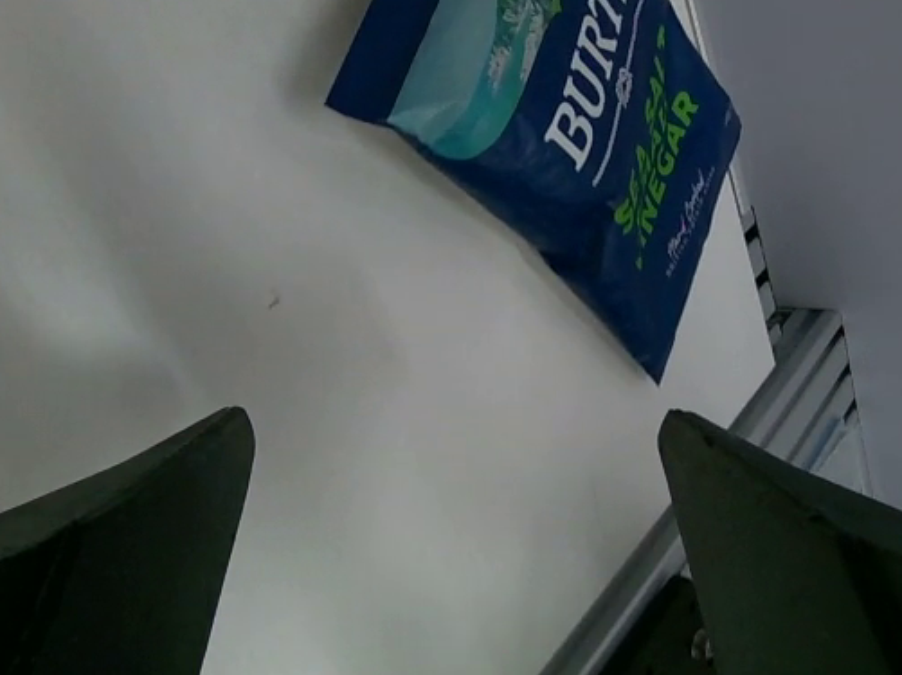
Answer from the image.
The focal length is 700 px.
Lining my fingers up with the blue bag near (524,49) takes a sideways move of 0.017 meters to the right.
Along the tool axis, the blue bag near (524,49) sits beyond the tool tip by 0.112 meters.
